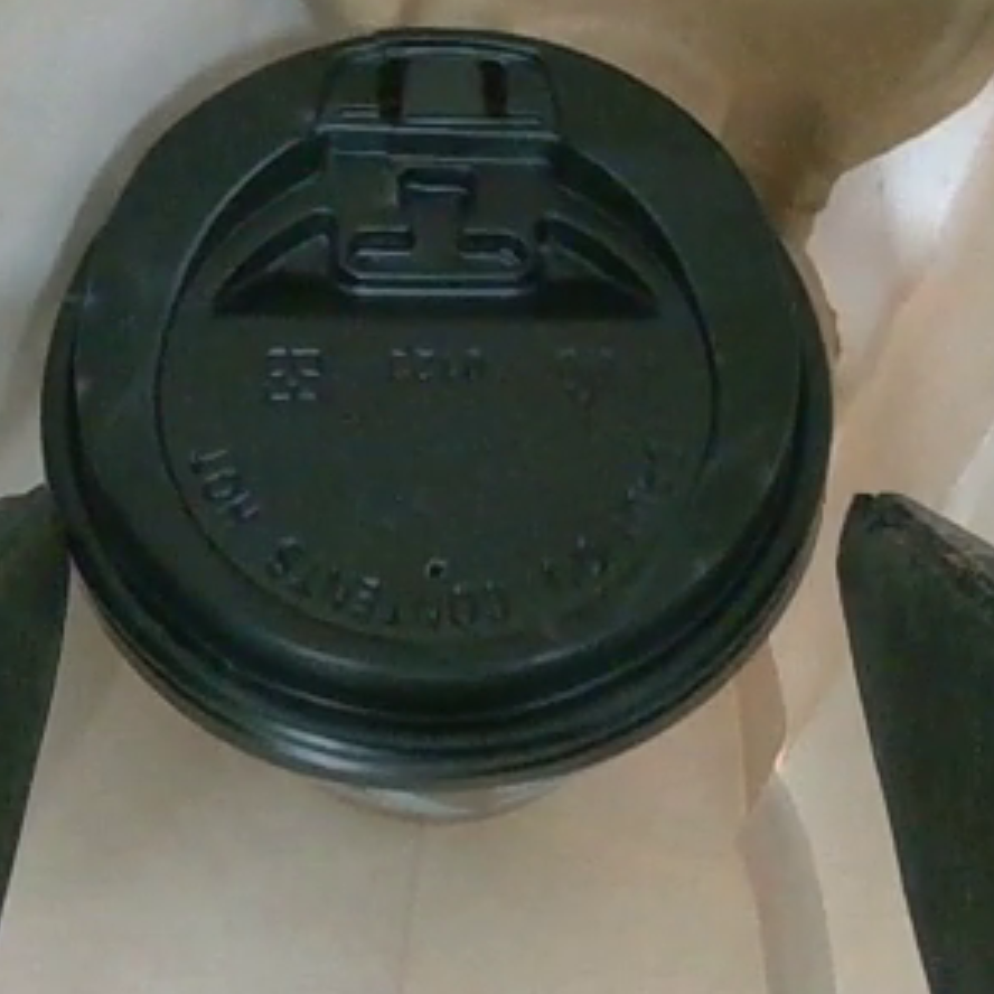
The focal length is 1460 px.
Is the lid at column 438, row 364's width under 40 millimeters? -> no
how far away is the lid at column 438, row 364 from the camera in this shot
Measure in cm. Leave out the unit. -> 14.1
